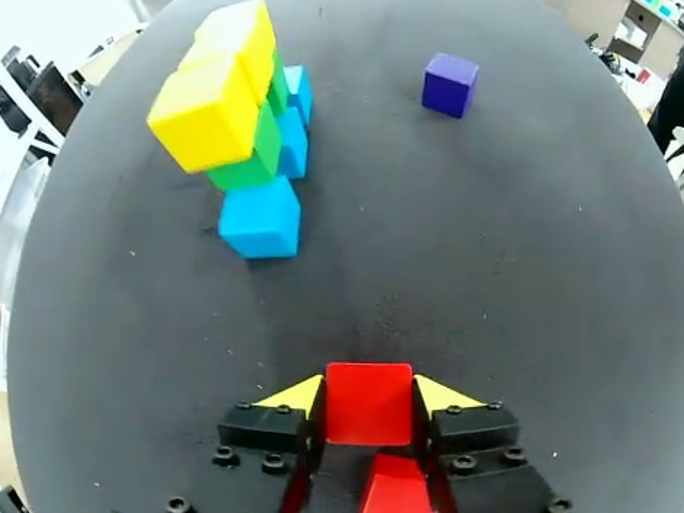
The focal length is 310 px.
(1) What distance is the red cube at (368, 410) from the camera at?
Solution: 0.097 metres.
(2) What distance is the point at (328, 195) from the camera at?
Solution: 0.170 metres.
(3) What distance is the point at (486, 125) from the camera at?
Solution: 0.179 metres.
